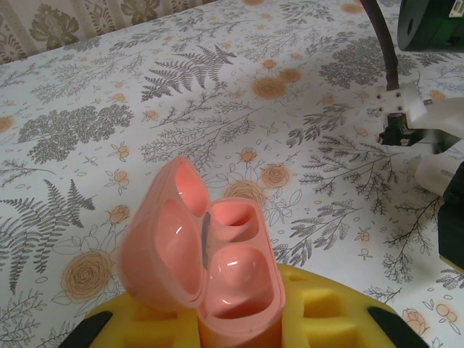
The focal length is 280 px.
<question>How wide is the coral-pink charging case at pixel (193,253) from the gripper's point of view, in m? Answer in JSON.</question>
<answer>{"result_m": 0.041}</answer>
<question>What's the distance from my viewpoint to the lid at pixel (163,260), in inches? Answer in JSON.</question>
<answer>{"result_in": 2.5}</answer>
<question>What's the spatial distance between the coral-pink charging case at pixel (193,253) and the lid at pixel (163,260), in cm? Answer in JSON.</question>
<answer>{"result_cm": 1.3}</answer>
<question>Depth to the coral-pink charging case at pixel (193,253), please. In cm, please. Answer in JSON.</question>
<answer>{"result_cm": 7.4}</answer>
